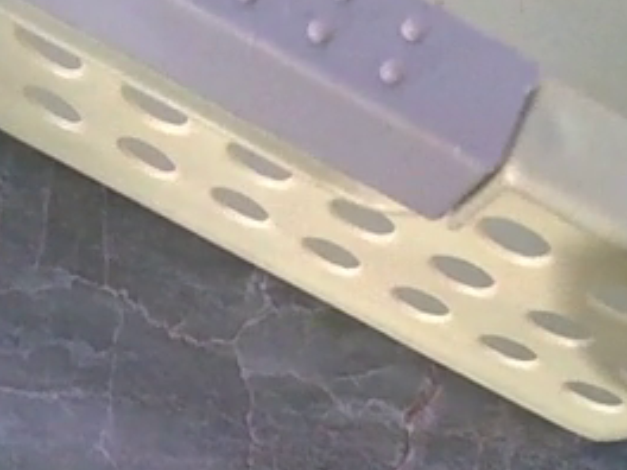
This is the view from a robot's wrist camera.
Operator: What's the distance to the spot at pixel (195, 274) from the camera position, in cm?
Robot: 15.2 cm
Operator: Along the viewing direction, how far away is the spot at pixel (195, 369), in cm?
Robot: 14.6 cm
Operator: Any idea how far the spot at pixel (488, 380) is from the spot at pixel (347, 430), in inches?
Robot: 0.9 in
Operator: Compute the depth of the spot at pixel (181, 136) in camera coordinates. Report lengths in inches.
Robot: 4.7 in
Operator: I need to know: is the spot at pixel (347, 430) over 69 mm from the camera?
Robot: yes
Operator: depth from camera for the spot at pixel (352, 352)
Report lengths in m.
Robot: 0.153 m
